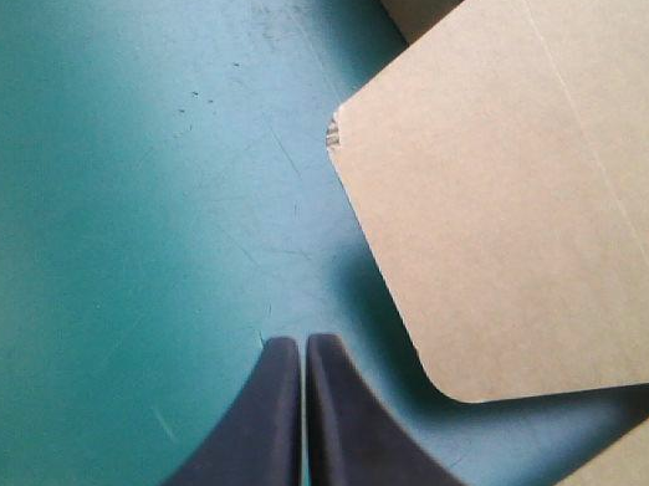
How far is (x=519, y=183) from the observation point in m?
0.213

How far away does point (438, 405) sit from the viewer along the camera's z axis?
0.902 feet

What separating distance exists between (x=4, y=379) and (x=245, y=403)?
0.775 feet

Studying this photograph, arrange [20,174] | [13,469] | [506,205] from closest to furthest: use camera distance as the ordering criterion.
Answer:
[506,205] → [13,469] → [20,174]

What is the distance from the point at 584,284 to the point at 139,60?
0.267 metres

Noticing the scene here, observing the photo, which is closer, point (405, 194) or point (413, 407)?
point (405, 194)

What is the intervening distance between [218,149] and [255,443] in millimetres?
263

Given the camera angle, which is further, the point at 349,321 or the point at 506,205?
the point at 349,321

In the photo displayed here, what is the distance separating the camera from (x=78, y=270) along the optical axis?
0.987 ft

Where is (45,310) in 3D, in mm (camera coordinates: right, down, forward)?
(-134, 32, 293)

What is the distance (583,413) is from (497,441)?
3.9cm

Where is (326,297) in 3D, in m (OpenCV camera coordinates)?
(0.001, 0.026, 0.294)

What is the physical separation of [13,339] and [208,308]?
9.2 cm

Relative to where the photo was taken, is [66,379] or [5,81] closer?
[66,379]

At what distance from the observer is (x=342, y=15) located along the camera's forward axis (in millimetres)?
362

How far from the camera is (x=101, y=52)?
35.3 cm

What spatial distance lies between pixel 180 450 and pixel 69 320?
0.272 feet

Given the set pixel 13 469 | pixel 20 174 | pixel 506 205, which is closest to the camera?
pixel 506 205

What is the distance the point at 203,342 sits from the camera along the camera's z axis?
0.940ft

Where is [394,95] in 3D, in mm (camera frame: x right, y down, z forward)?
(26, -55, 228)

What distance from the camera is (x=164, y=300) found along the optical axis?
0.294 meters

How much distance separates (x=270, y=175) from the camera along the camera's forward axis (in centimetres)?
32.0

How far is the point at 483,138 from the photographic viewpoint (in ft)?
0.710
